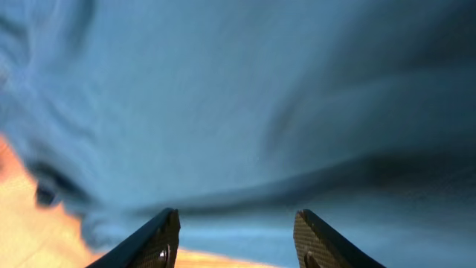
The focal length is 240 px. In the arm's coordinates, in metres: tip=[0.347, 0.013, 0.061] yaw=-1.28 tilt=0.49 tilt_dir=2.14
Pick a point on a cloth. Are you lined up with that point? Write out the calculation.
Cloth: pixel (239, 112)
Going straight down, the gripper lands at: (288, 137)
Error right in the picture ≈ -0.034 m
Error up in the picture ≈ 0.009 m
Picture right, in the arm's axes = (cos(yaw), sin(yaw)) = (cos(-1.28), sin(-1.28)) = (0.287, -0.958)
Picture up, in the arm's axes = (-sin(yaw), cos(yaw)) = (0.958, 0.287)
Move = error right × picture right + error up × picture up = -0.034 × (0.287, -0.958) + 0.009 × (0.958, 0.287) = (-0.001, 0.035) m
Target = tip + move = (0.347, 0.013) + (-0.001, 0.035) = (0.346, 0.048) m
Distance to move = √((-0.001)² + 0.035²) = 0.035 m
Lined up (within 0.02 m)? 0.035 ≥ 0.02, so no
